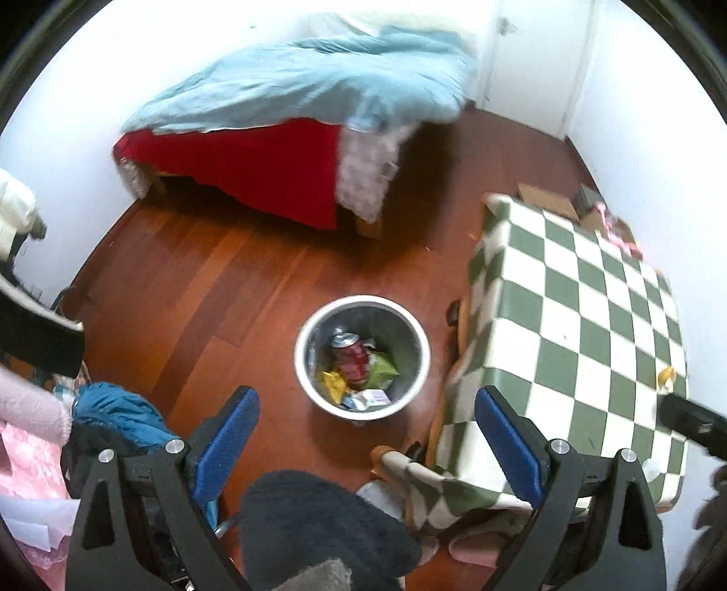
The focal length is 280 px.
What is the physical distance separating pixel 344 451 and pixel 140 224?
60.95 inches

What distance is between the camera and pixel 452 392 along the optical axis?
45.3 cm

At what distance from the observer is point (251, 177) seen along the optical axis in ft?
2.85

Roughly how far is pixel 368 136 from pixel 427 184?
66.4 cm

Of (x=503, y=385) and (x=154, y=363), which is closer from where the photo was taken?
(x=503, y=385)

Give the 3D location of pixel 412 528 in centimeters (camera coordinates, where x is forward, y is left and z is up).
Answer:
(38.7, -8.4, -40.1)

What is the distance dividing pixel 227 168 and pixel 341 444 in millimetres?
1022

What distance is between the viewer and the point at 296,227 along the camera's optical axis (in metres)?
1.06

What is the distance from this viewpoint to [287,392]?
74.3 cm

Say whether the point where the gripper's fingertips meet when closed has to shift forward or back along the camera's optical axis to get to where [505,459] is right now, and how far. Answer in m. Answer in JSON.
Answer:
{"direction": "back", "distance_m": 0.050}

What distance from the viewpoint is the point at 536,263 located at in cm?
42.0

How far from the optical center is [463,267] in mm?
965

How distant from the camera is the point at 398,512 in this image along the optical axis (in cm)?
50.4

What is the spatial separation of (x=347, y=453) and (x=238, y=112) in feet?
3.49

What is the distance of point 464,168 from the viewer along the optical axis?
4.340ft

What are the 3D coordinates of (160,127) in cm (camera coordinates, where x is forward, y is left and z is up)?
(78.0, 91.3, 80.3)

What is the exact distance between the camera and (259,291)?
0.91m

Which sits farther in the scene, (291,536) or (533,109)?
(533,109)

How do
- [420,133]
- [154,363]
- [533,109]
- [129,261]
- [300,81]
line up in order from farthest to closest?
[533,109] > [420,133] > [129,261] > [154,363] > [300,81]

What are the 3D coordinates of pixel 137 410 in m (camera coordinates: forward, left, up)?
(0.519, 0.611, -0.272)

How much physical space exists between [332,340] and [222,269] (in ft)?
2.05

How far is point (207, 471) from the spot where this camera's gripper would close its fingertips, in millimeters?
83

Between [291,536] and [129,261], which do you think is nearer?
[291,536]

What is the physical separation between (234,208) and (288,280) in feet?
1.78

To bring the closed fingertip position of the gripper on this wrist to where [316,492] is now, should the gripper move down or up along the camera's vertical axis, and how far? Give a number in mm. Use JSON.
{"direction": "down", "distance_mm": 179}

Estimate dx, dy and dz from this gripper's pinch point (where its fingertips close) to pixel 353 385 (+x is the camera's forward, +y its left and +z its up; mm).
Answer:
(521, 30, -149)

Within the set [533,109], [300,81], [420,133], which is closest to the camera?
[300,81]
